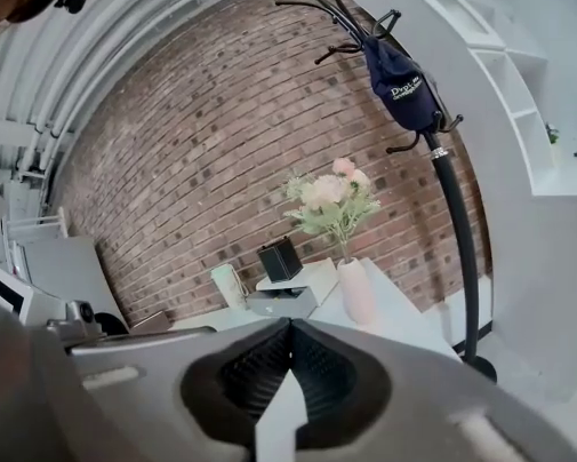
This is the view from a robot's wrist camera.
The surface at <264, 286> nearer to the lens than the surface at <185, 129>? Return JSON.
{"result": true}

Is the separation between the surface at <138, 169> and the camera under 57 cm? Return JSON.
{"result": false}

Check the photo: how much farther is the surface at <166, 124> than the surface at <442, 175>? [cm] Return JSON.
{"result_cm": 34.1}

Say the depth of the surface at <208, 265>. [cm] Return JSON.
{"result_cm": 75.3}

